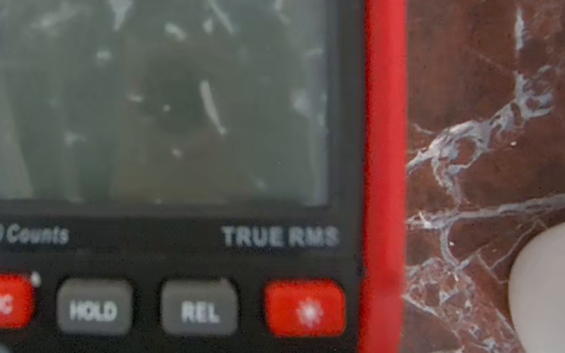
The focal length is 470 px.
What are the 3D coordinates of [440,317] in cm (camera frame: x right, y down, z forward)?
(7.6, 6.6, 29.5)

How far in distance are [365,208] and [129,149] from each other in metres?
0.037

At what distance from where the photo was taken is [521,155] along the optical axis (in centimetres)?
28.8

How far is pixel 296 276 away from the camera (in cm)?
7.8

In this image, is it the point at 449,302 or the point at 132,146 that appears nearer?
the point at 132,146

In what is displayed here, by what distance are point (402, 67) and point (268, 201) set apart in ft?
0.092

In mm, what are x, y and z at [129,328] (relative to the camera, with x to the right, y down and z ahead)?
(-24, 22, 73)

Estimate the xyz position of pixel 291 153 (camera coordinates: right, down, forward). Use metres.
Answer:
(0.001, -0.004, 0.076)

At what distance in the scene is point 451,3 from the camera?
0.273 m

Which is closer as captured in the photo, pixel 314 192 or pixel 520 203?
pixel 314 192

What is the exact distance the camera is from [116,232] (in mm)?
71

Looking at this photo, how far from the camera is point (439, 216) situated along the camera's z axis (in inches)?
11.32

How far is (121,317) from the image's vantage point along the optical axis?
7.2 centimetres

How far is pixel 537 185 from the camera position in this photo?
0.291 metres

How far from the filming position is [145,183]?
0.234 feet

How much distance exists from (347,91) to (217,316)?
37mm

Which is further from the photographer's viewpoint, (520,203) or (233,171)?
(520,203)

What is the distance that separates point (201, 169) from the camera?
73mm

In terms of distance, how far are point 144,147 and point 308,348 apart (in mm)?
38

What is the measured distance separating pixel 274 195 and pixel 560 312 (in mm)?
198
